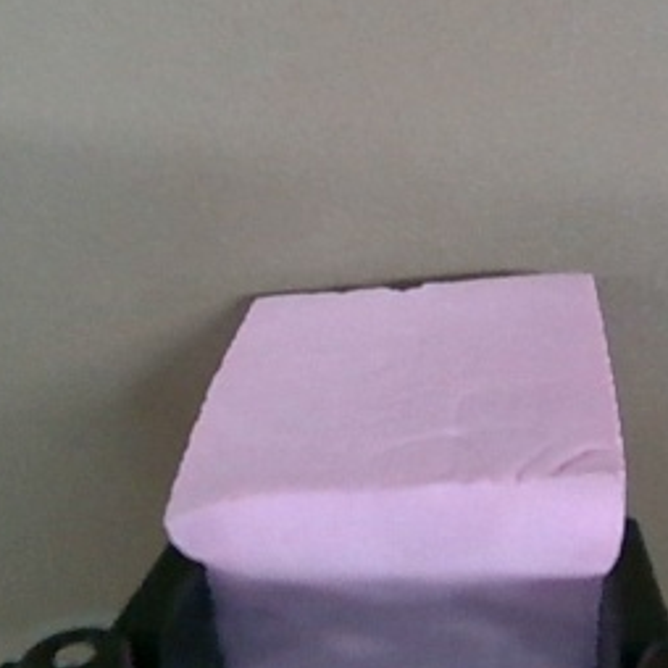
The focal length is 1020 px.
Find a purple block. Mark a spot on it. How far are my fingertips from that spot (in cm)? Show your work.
Where the fingertips would meet: at (412, 596), depth ≈ 16.4 cm
Purple block: at (401, 490), depth ≈ 13.4 cm
Ahead = object depth - fingertip depth = 13.4 - 16.4 = -3.0 cm
Right of the fingertips ≈ 0.0 cm
Down from the fingertips ≈ -2.6 cm
Distance = √(ahead² + right² + down²) = √((-3.0)² + 0.0² + (-2.6)²) = 4.0 cm
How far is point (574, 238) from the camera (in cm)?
20.1
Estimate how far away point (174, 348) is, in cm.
19.8
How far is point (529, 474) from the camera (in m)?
0.136
